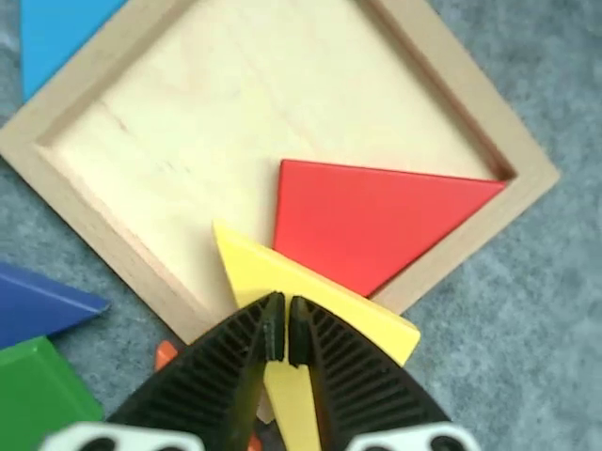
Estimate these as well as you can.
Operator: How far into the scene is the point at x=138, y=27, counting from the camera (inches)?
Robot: Roughly 4.7 in from the viewpoint.
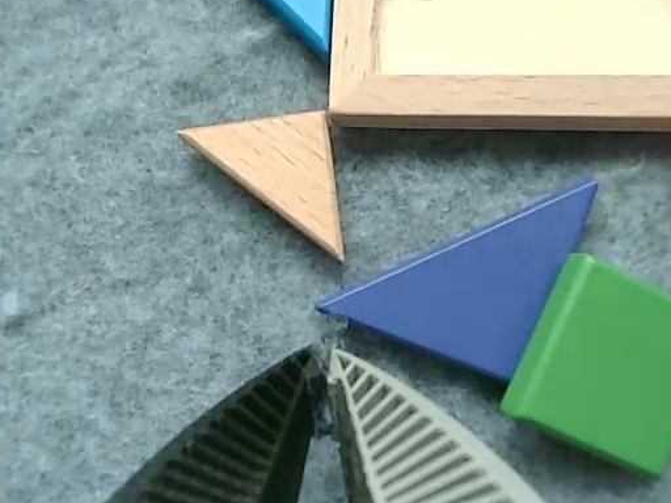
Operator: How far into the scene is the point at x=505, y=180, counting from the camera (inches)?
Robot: Roughly 5.4 in from the viewpoint.
